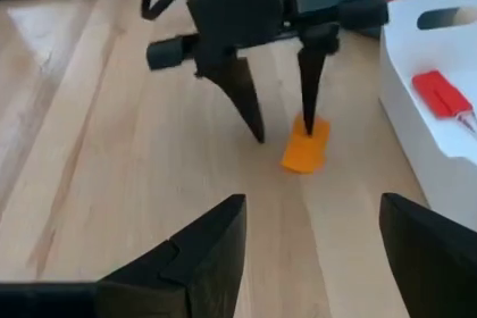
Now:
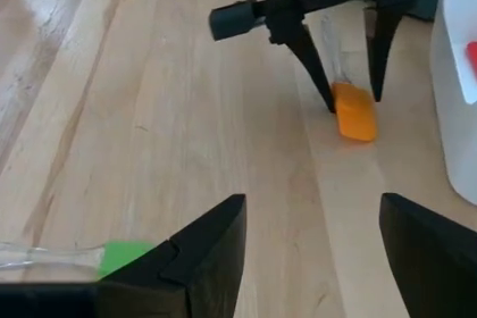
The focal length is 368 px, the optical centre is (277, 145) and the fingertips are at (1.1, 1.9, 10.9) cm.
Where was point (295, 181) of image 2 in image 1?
[286, 205]
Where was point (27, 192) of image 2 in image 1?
[31, 225]
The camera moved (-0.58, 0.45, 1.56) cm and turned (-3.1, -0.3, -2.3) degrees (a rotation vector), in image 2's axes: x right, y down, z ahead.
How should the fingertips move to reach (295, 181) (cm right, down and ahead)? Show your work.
Same point in image 1: (286, 205)
Lens distortion: small
Corrected for the turn = (286, 205) rotated by (3.1, 0.3, 2.3) degrees = (286, 185)
Parallax in x = 286 - 295 = -9 px, too small to triangulate
Depth ≈ 25.8 cm
Right of the camera = (x - centre x) × depth / focal length = (295 - 277) × 25.8 / 368 = 1.3 cm
Down from the camera = (y - centre y) × depth / focal length = (181 - 145) × 25.8 / 368 = 2.5 cm
From the fingertips = (right, down, depth) - fingertips = (1.3, 2.5, 25.8) - (1.1, 1.9, 10.9) = (0.2, 0.6, 14.9) cm
Between the fingers? no
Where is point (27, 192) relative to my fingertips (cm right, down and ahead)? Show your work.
Same point in image 1: (31, 225)
Lens distortion: small
Corrected for the turn = (31, 225) rotated by (3.1, 0.3, 2.3) degrees = (34, 194)
Parallax in x = 34 - 27 = 7 px, too small to triangulate
Depth ≈ 26.3 cm
Right of the camera ≈ -18.1 cm
Down from the camera ≈ 3.4 cm
From the fingertips = (right, down, depth) - fingertips = (-18.1, 3.4, 26.3) - (1.1, 1.9, 10.9) = (-19.2, 1.5, 15.4) cm
Between the fingers? no
